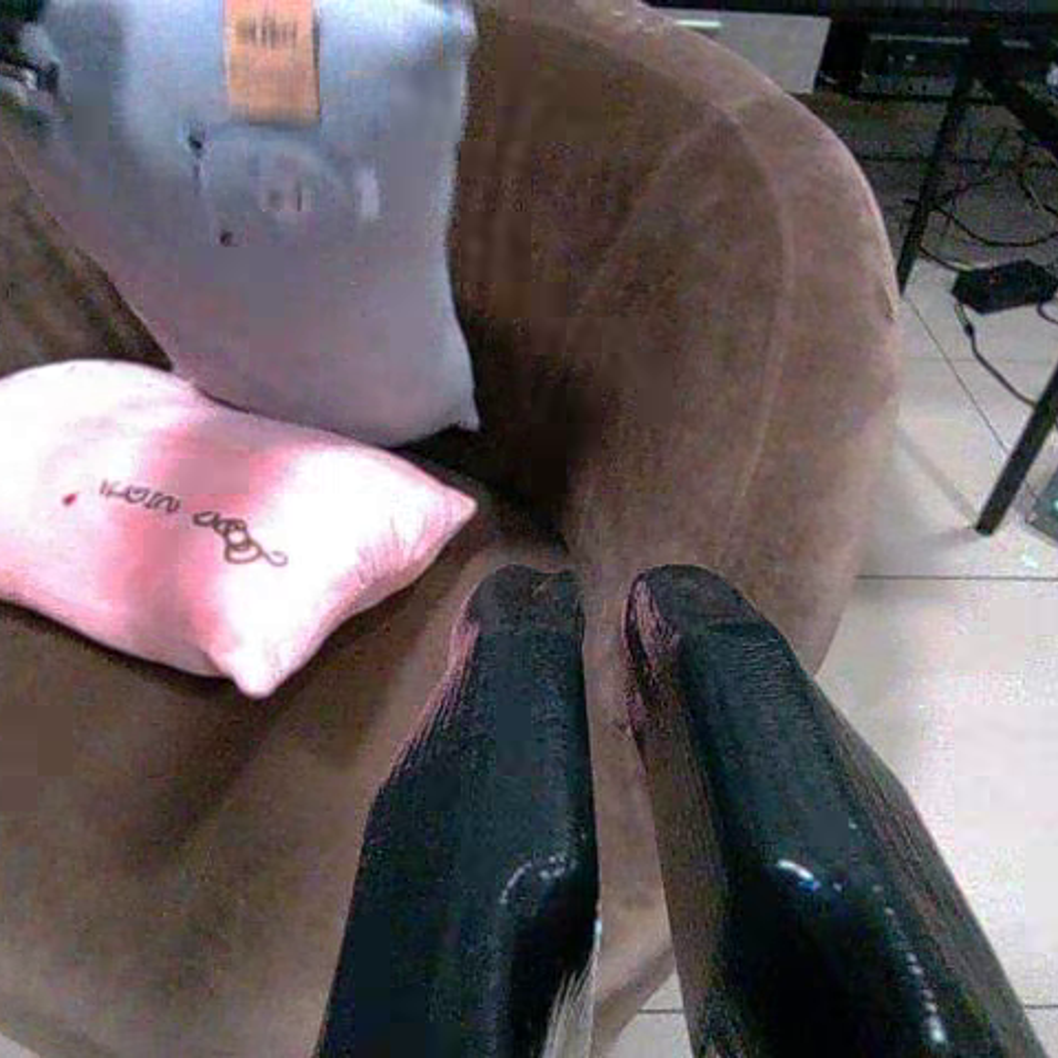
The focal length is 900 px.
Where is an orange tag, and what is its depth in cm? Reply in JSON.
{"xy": [274, 82], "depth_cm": 41.7}
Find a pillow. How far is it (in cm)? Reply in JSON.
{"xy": [201, 534], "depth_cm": 52.7}
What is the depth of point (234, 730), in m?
0.562
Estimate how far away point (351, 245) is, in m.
0.483
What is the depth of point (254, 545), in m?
0.527
